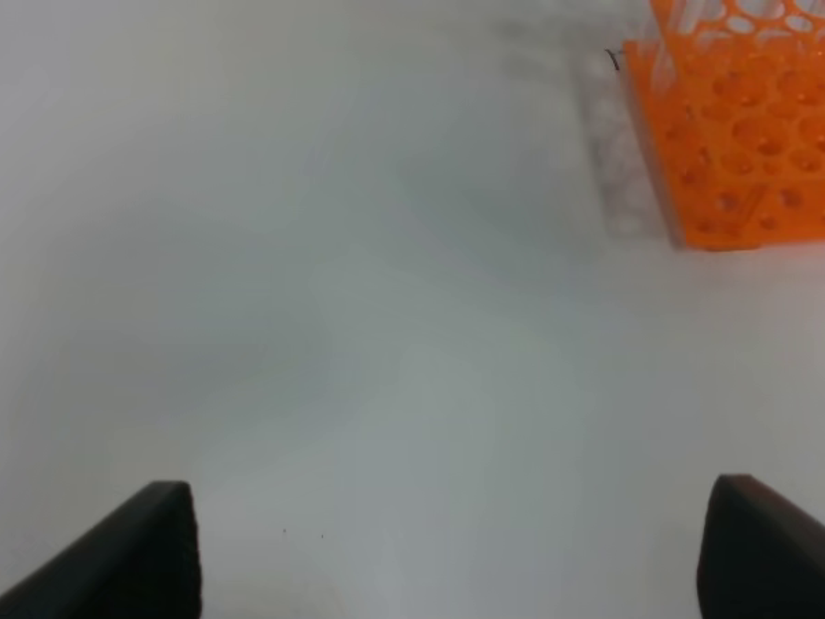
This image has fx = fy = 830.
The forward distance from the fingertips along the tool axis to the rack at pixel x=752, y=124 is 14.3 in.
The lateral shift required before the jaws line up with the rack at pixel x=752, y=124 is 6.9 in right.
